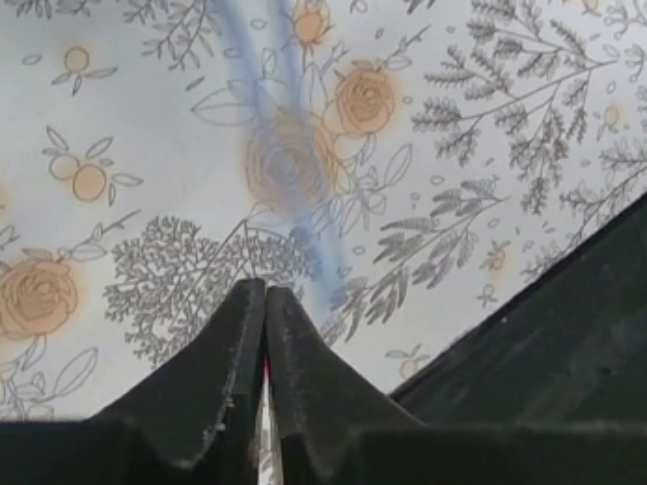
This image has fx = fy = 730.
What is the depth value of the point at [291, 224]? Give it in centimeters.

28.5 cm.

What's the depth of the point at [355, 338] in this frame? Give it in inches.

12.0 in.

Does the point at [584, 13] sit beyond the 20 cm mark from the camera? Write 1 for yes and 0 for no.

1

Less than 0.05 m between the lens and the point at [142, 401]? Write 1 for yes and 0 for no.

0

